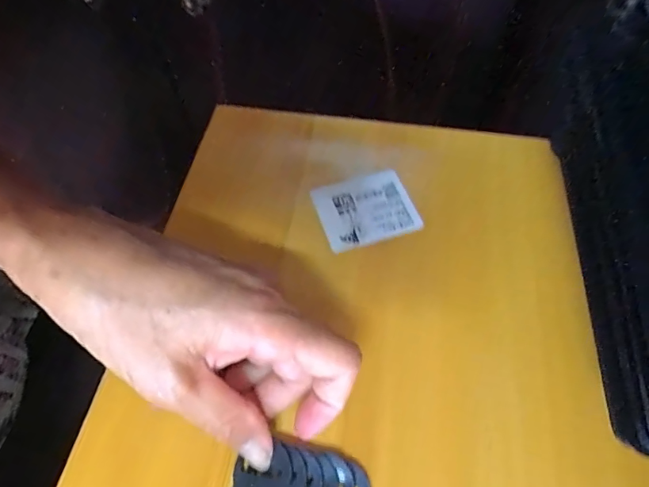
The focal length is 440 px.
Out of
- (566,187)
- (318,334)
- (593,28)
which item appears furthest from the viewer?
(566,187)

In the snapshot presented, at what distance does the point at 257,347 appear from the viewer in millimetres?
170

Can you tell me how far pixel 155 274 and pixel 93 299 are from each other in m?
0.022

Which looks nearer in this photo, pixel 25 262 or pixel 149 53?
pixel 25 262

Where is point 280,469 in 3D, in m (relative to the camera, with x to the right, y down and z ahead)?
(-0.019, 0.100, 0.196)

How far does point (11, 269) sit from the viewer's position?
0.532 feet

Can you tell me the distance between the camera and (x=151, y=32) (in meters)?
0.450

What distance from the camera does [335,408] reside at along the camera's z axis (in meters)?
0.192

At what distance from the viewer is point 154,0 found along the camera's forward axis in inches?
16.69

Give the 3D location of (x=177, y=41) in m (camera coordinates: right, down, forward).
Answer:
(-0.149, -0.204, 0.452)

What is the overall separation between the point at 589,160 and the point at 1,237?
1.104ft

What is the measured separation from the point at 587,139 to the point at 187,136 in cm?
42.0

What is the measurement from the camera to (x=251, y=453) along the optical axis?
19.3 cm

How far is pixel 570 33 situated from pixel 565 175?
139 mm

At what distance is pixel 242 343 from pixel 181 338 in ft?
0.073

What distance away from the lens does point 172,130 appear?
0.529 metres

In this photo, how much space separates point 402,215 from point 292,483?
16.2 cm

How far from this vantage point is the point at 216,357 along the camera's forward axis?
175mm

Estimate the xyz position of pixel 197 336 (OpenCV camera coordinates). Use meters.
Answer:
(-0.047, 0.034, 0.164)

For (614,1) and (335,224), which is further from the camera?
(335,224)

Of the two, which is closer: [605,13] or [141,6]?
[605,13]

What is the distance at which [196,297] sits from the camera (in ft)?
0.536

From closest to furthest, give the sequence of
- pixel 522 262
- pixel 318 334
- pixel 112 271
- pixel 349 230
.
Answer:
pixel 112 271 < pixel 318 334 < pixel 349 230 < pixel 522 262
